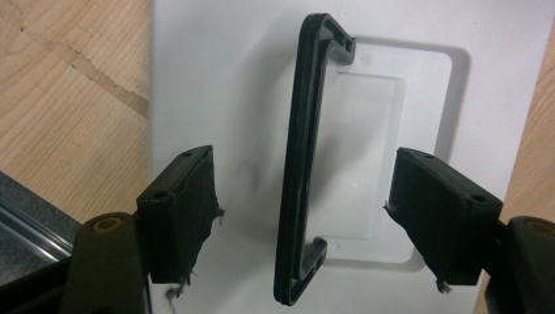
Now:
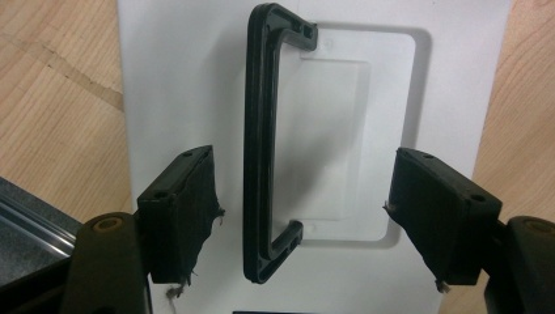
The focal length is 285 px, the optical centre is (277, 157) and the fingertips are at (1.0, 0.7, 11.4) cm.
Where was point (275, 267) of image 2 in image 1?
[302, 288]
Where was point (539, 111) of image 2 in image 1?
out of view
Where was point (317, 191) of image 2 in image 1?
[343, 208]
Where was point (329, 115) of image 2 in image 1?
[361, 130]
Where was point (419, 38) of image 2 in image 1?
[456, 58]
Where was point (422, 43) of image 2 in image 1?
[459, 63]
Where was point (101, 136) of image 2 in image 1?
[119, 141]
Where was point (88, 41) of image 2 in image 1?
[115, 44]
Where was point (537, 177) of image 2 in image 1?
out of view
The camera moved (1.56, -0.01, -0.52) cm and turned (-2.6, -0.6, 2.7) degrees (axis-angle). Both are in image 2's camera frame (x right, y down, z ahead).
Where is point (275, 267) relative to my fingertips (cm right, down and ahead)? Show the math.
Same point in image 1: (302, 288)
Lens distortion: small
Corrected for the turn = (302, 288) rotated by (2.6, 0.6, -2.7) degrees = (310, 271)
Disparity in x = 310 - 275 = 35 px
Pixels from centre = 310 - 277 = 33 px
Depth = (focal length * move right - pixels from centre * move ahead) / disparity = (285 * 1.56 - 33 * (-0.52)) / 35 = (444.6 - (-17.16)) / 35 = 461.76 / 35 = 13.2 cm
Right of the camera = (x - centre x) * depth / focal length = (275 - 277) * 13.2 / 285 = -0.1 cm
Down from the camera = (y - centre y) * depth / focal length = (267 - 157) * 13.2 / 285 = 5.1 cm
From the fingertips = (right, down, depth) - fingertips = (-0.1, 5.1, 13.2) - (1.0, 0.7, 11.4) = (-1.1, 4.4, 1.8) cm
If I closed now, would that point be between the fingertips? no
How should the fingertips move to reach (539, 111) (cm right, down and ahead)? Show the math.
Same point in image 1: out of view, so can't triangulate
Depth ~ 15.9 cm
Right of the camera ~ 14.8 cm
Down from the camera ~ -2.6 cm
From the fingertips = (right, down, depth) - fingertips = (14.8, -2.6, 15.9) - (1.0, 0.7, 11.4) = (13.8, -3.3, 4.5) cm
If I closed now, would that point be between the fingertips? no
